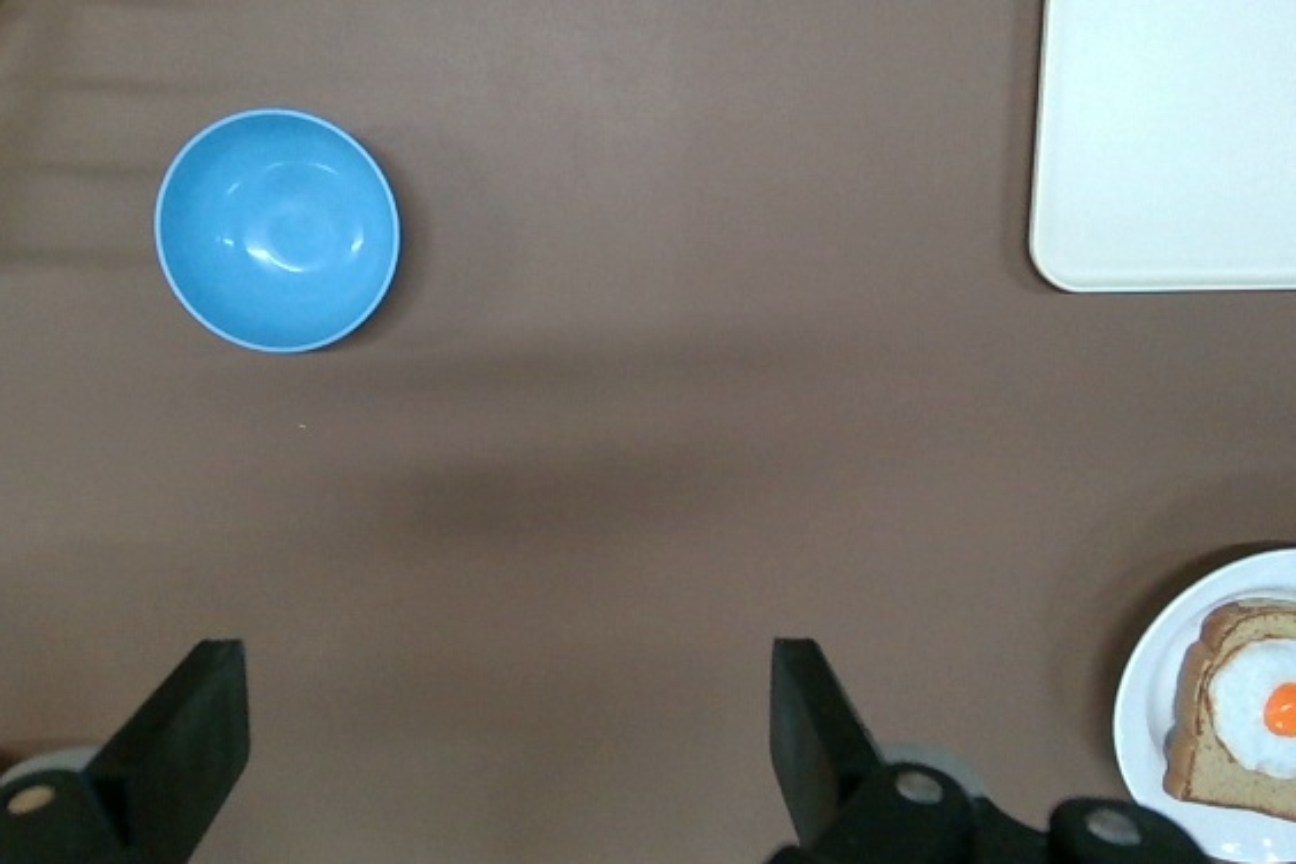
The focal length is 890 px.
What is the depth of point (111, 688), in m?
0.584
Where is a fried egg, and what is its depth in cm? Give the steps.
Pixel: (1253, 692)
Edges: (1252, 644), (1252, 768)
Size in the image = 768 - 644 = 124 px
True size ≈ 8.2 cm
Distance from the camera = focal length × true size / size in the image = 890 × 8.2 / 124 = 58.9 cm
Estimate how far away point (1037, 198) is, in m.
0.547
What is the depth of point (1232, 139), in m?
0.549
